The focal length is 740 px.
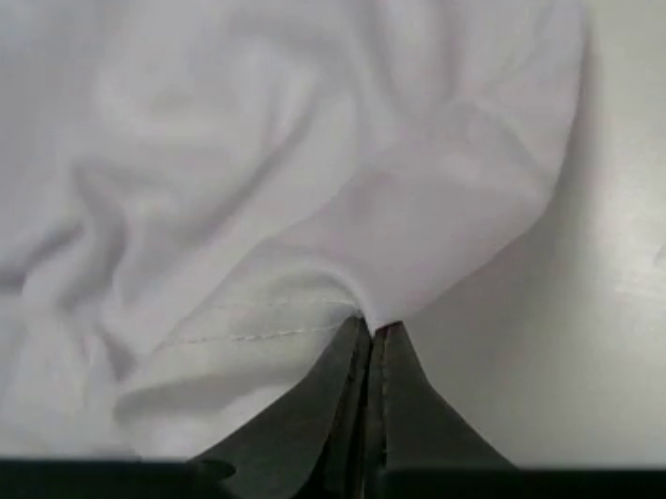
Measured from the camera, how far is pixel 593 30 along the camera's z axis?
10.55 inches

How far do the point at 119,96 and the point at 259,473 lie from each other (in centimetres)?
30.1

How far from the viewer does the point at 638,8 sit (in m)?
0.26

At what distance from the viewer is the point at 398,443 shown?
0.08m

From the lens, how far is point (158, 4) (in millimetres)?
350

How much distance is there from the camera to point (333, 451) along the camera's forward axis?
85mm

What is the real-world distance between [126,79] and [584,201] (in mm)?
214

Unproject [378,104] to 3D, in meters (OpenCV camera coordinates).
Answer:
(0.018, -0.057, 0.287)

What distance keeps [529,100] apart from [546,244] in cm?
5.3

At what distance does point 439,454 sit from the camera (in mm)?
80

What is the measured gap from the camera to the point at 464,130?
0.25 m

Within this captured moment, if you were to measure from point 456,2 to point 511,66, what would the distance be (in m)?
0.04

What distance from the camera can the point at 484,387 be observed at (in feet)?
0.87

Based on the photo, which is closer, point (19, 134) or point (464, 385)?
point (464, 385)

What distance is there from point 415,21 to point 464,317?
0.384 ft

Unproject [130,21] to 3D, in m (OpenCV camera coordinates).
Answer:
(-0.094, -0.107, 0.355)

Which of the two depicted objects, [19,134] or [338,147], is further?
[19,134]

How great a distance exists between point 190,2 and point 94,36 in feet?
0.18

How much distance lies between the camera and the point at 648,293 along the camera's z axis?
245 millimetres

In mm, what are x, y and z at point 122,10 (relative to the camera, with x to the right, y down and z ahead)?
(-98, -113, 359)

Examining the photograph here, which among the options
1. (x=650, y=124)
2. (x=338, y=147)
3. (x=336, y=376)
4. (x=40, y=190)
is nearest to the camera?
(x=336, y=376)

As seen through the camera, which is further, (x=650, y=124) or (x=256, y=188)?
(x=256, y=188)

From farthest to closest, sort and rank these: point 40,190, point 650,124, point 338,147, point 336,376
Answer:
point 40,190 > point 338,147 > point 650,124 > point 336,376
